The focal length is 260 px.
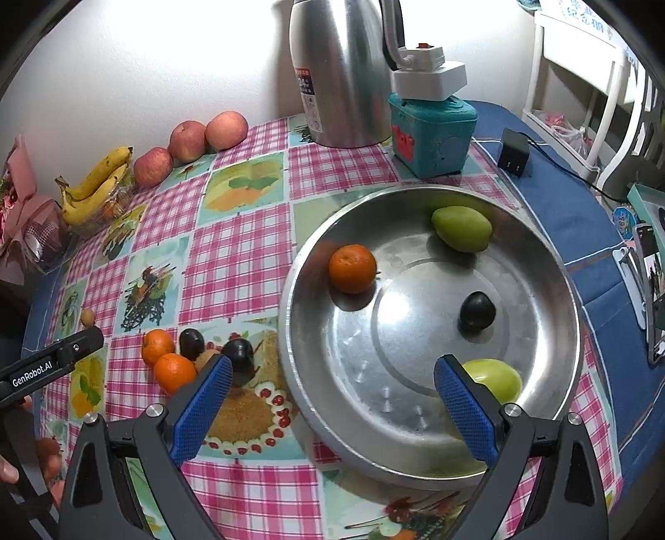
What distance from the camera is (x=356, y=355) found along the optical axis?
179 mm

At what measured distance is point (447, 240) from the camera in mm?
196

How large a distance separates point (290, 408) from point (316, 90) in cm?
33.1

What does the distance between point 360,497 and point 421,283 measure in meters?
0.169

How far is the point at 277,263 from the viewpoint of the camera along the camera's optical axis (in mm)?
228

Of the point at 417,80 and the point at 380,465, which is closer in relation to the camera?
the point at 380,465

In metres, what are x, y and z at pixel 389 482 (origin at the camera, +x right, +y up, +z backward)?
(0.032, -0.110, -0.108)

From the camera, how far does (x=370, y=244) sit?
217 millimetres

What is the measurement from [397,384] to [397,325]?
1.74 inches

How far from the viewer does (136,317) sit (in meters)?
0.228

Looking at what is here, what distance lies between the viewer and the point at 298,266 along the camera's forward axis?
18.4cm

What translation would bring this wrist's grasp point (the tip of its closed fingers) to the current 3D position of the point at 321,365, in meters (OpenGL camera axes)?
(-0.008, -0.018, -0.039)

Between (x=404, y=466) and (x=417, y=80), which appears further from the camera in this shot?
(x=417, y=80)

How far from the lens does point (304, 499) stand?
12.9cm

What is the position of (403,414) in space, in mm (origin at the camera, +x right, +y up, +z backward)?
(49, -88, -153)

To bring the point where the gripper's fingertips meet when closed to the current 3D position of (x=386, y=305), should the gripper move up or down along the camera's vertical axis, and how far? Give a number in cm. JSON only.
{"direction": "up", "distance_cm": 2.1}

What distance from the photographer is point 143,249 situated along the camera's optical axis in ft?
0.912

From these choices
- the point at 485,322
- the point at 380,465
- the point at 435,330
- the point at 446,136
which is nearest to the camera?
the point at 380,465

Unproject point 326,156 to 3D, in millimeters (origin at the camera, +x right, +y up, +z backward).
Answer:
(-7, 166, -298)

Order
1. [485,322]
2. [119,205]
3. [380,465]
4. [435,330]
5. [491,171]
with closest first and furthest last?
1. [380,465]
2. [485,322]
3. [435,330]
4. [491,171]
5. [119,205]

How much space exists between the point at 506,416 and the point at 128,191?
573 mm

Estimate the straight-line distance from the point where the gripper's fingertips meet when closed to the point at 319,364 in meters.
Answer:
0.043

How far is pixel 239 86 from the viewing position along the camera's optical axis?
32.1 centimetres

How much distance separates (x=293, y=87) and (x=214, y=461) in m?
0.524

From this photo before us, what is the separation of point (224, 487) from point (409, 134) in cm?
36.1

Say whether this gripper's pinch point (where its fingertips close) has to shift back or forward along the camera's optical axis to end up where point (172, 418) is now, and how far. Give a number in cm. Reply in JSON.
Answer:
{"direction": "back", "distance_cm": 6.5}

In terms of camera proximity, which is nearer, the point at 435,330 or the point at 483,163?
the point at 435,330
